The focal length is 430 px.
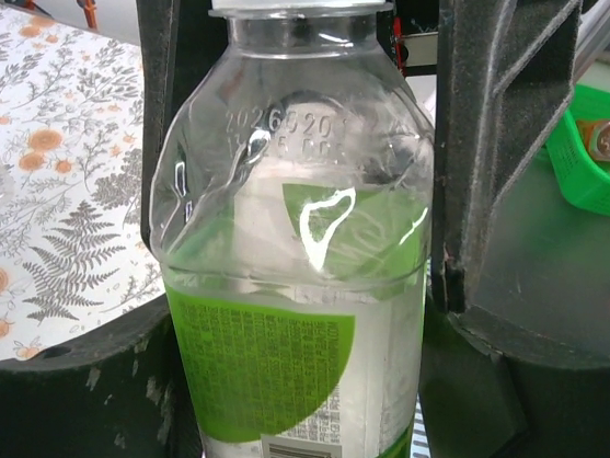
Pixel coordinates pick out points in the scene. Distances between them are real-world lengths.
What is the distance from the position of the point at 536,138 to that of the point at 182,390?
102 mm

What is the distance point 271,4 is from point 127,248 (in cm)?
48.7

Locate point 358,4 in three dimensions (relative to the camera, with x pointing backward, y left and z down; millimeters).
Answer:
(-72, -9, -38)

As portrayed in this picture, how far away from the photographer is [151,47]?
99 mm

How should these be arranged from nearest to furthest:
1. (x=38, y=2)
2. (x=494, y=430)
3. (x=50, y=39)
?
(x=494, y=430) < (x=50, y=39) < (x=38, y=2)

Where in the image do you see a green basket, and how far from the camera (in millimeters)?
(609,173), 649 millimeters

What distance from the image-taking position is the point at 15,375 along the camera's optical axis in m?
0.05

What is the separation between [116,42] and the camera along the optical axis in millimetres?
728

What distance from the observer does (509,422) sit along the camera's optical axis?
63mm

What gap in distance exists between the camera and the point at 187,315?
0.263 feet

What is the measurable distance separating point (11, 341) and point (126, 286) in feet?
0.38

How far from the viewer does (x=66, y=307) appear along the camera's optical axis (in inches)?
17.91

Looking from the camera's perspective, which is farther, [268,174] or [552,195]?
[552,195]

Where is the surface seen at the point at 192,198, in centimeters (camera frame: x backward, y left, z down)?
(-8.0, 2.1, -0.6)

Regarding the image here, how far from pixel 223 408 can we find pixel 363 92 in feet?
0.22

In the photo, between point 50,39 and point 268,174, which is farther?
point 50,39

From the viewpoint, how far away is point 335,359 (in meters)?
0.08

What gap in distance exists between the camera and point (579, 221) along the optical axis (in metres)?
0.70
